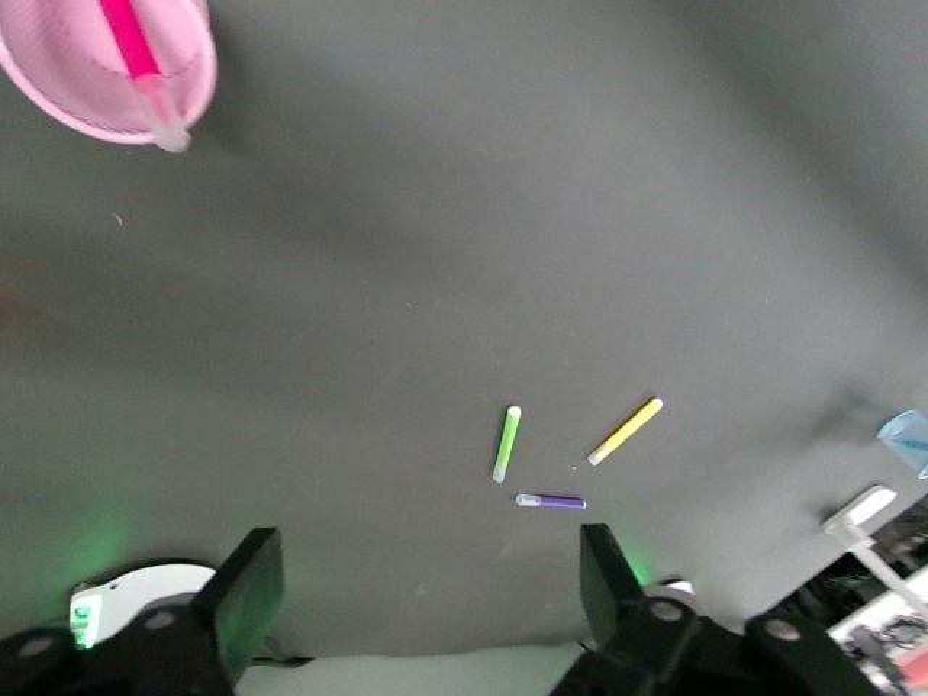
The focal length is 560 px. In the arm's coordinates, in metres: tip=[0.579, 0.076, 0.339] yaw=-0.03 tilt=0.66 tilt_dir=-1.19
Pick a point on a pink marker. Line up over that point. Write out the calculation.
Pink marker: at (171, 137)
Spot straight below the gripper: (310, 161)
Error right in the image ~ -0.071 m
Error up in the image ~ 0.058 m
Image right, in the arm's axes = (cos(yaw), sin(yaw)) = (cos(-0.03), sin(-0.03)) = (1.000, -0.030)
Image up, in the arm's axes = (-sin(yaw), cos(yaw)) = (0.030, 1.000)
Move = error right * image right + error up * image up = -0.071 * (1.000, -0.030) + 0.058 * (0.030, 1.000) = (-0.069, 0.060) m
Target = tip + move = (0.579, 0.076) + (-0.069, 0.060) = (0.510, 0.136) m
Length of the move = sqrt((-0.069)**2 + 0.060**2) = 0.091 m
Already lined up (within 0.02 m)? 0.091 >= 0.02, so no
